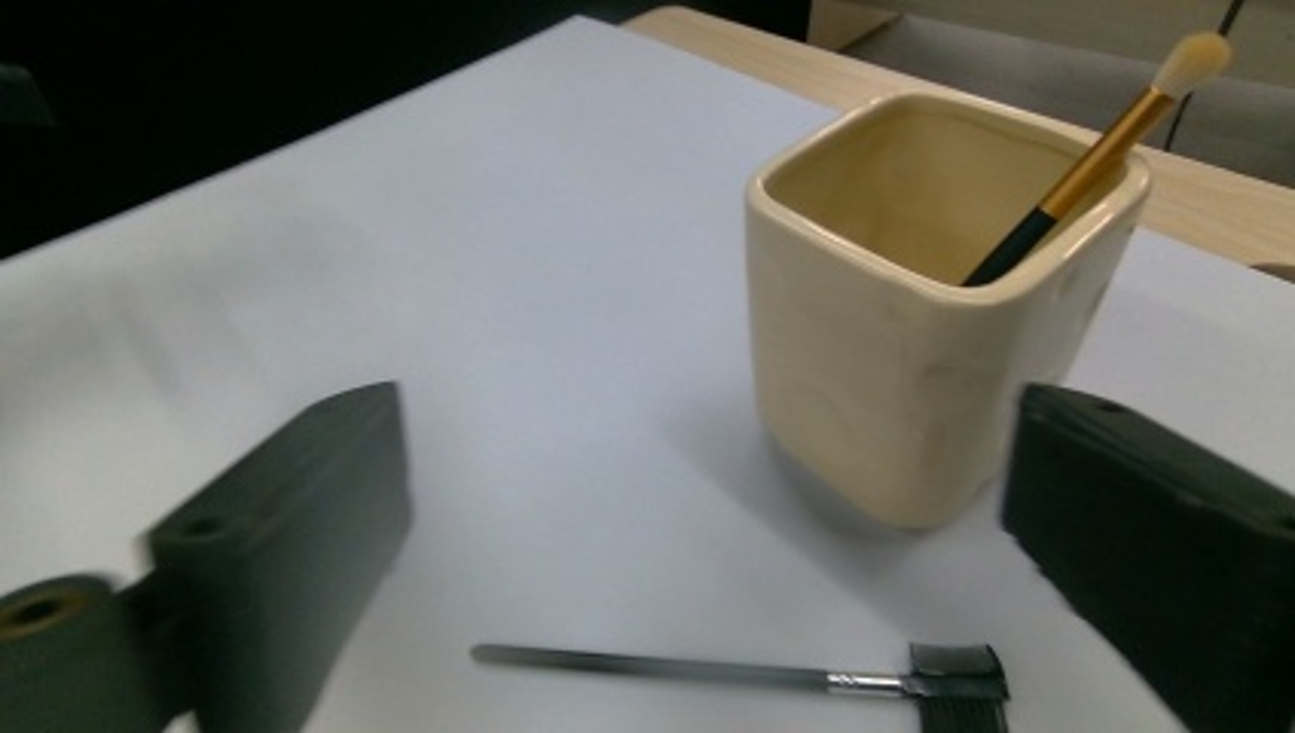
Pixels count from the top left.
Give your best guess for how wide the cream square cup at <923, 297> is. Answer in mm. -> About 105 mm.
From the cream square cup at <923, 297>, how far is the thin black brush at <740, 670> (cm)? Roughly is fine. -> 13 cm or so.
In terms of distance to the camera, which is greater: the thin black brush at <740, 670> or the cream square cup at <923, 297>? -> The thin black brush, I'd say.
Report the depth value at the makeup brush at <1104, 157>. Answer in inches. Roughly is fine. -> 7 in or so.
